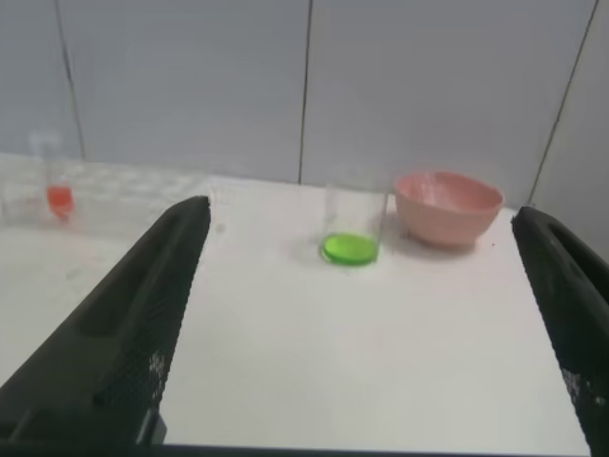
<question>quick q: the point at x=341, y=28 farther from cam than the point at x=294, y=257? Reply YES or NO.</question>
<answer>YES</answer>
<question>whats closer to the camera the point at x=298, y=212 or the point at x=198, y=367</question>
<answer>the point at x=198, y=367</answer>
<question>Give the depth of the point at x=311, y=83 relative to the camera.</question>
<answer>roughly 0.660 m</answer>
<question>Estimate how far the point at x=198, y=367 lies from the point at x=341, y=28 in the physical scene.</question>
<answer>roughly 0.515 m</answer>
<question>Could you work out the distance between the point at x=552, y=215 and the point at x=298, y=212?</question>
<answer>roughly 0.443 m</answer>
